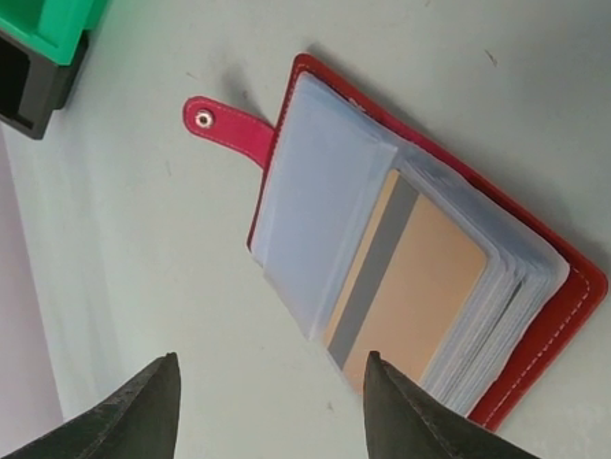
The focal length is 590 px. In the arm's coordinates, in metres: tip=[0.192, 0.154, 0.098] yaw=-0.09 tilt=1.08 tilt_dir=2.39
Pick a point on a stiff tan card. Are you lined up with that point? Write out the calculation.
Stiff tan card: pixel (418, 265)
Spot straight below the gripper: (456, 321)
Error right in the picture ≈ -0.019 m
Error up in the picture ≈ 0.014 m
Picture right, in the arm's axes = (cos(yaw), sin(yaw)) = (cos(-0.09), sin(-0.09)) = (0.996, -0.090)
Picture up, in the arm's axes = (-sin(yaw), cos(yaw)) = (0.090, 0.996)
Move = error right × picture right + error up × picture up = -0.019 × (0.996, -0.090) + 0.014 × (0.090, 0.996) = (-0.018, 0.016) m
Target = tip + move = (0.192, 0.154) + (-0.018, 0.016) = (0.174, 0.170) m
Length of the move = √((-0.018)² + 0.016²) = 0.024 m
Lined up (within 0.02 m)? 0.024 ≥ 0.02, so no
